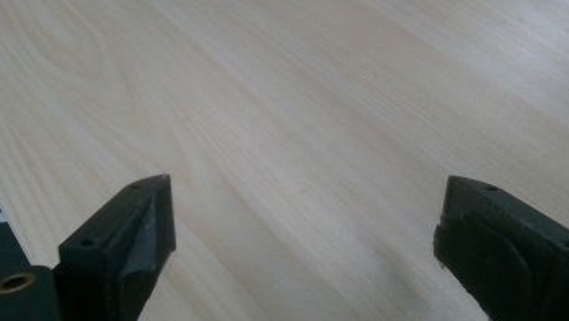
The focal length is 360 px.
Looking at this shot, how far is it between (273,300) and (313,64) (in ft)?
0.350

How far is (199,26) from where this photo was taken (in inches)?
7.20

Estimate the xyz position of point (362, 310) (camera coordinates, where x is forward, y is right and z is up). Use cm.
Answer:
(11.7, 2.6, -5.0)

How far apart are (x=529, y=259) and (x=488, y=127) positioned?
0.314 ft

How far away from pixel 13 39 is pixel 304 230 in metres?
0.183

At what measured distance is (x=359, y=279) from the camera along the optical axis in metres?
0.122

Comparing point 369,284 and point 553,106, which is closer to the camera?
point 369,284

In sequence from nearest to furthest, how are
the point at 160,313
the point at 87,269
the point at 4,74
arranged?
the point at 87,269
the point at 160,313
the point at 4,74

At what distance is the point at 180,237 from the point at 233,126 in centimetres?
5.2

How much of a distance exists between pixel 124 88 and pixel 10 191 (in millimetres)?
64

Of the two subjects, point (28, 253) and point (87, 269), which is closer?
point (87, 269)

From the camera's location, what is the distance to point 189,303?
0.119 m

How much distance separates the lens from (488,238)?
0.078 metres

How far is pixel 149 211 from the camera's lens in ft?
0.262

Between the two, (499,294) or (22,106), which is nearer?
(499,294)

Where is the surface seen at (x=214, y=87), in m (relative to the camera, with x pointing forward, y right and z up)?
(0.163, -0.032, 0.034)

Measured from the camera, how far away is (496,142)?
0.481 feet

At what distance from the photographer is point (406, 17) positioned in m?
0.182

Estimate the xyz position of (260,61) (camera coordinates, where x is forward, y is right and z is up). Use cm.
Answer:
(17.0, -1.2, 4.8)

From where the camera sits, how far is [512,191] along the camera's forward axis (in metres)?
0.137

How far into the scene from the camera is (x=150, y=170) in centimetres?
14.4

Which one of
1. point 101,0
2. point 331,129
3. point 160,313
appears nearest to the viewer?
point 160,313

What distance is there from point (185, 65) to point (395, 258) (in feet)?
0.415
